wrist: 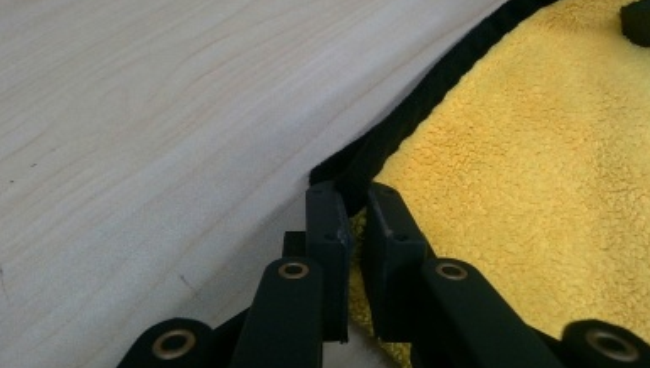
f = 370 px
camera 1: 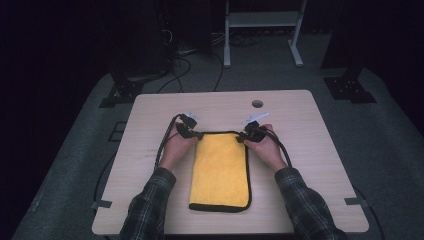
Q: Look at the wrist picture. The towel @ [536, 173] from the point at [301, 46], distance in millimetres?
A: 93
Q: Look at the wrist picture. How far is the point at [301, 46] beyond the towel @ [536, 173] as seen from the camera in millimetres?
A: 39
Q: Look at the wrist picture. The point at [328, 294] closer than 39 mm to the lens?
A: No
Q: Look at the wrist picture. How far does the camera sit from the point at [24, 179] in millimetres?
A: 117
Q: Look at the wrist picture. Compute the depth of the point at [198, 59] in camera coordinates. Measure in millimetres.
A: 137
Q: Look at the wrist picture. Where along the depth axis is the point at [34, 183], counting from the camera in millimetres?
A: 116
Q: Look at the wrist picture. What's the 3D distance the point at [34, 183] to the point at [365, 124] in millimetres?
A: 112
